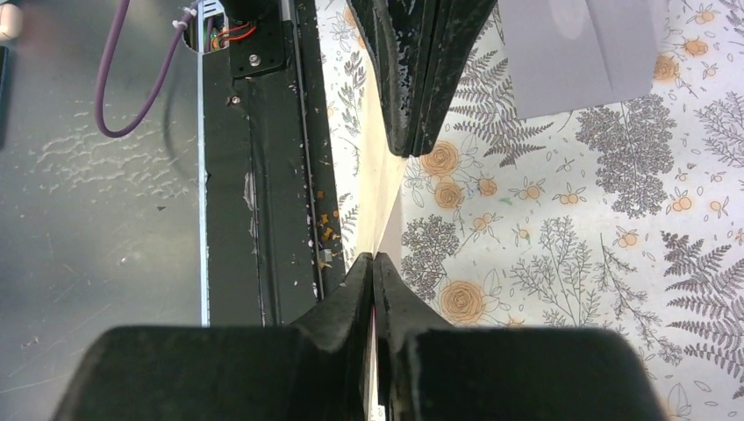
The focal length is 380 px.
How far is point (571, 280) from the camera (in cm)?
34.5
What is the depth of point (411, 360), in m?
0.032
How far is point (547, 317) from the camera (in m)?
0.342
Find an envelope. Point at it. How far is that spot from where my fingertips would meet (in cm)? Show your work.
Where the fingertips would meet: pixel (373, 261), depth ≈ 14.9 cm
Envelope: pixel (582, 43), depth ≈ 37.8 cm
Forward = object depth - fingertip depth = 37.8 - 14.9 = 22.9 cm
Right of the fingertips ≈ 20.8 cm
Down from the fingertips ≈ -19.1 cm
Total distance = √(forward² + right² + down²) = √(22.9² + 20.8² + (-19.1)²) = 36.4 cm
